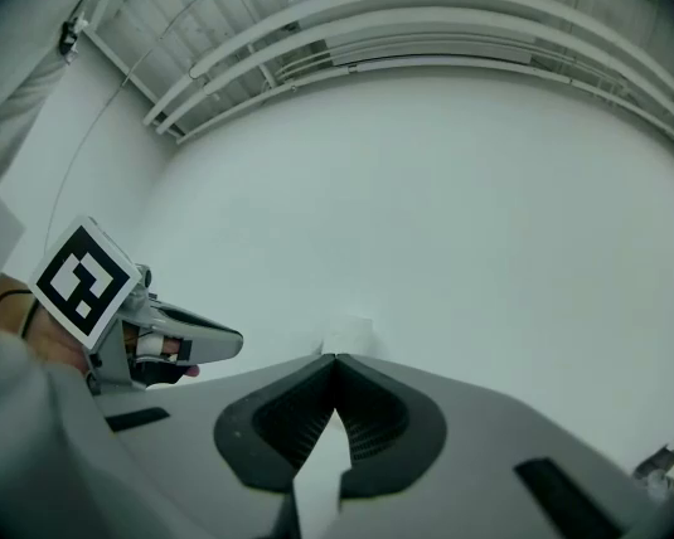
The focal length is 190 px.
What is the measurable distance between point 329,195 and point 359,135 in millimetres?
324

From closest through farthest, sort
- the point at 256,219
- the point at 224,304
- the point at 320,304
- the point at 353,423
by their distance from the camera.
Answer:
the point at 353,423 < the point at 320,304 < the point at 224,304 < the point at 256,219

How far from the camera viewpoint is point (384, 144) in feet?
1.993

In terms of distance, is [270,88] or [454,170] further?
[270,88]

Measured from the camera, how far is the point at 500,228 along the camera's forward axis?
0.406 meters

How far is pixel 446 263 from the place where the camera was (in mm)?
427

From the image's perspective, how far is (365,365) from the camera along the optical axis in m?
0.092

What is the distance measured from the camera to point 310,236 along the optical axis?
1.868ft

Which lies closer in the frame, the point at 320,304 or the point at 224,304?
the point at 320,304

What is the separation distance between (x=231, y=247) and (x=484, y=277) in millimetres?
820

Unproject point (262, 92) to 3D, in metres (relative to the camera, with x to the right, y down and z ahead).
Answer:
(-0.546, -1.311, 1.026)

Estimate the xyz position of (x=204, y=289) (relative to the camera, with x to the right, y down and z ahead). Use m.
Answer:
(-0.521, 0.081, 0.656)

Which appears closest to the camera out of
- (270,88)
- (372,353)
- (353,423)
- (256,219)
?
(353,423)

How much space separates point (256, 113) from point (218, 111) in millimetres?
956

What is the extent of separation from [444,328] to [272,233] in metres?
0.577

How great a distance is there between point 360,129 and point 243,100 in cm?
163.9

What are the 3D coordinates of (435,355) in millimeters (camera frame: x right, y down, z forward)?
(218, 192, 377)

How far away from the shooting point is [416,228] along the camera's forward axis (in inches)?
18.77

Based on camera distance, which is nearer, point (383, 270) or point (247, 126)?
point (383, 270)

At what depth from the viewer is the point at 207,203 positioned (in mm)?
853

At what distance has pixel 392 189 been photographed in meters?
0.536

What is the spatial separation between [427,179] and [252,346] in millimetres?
729

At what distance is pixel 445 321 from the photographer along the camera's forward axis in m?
0.391
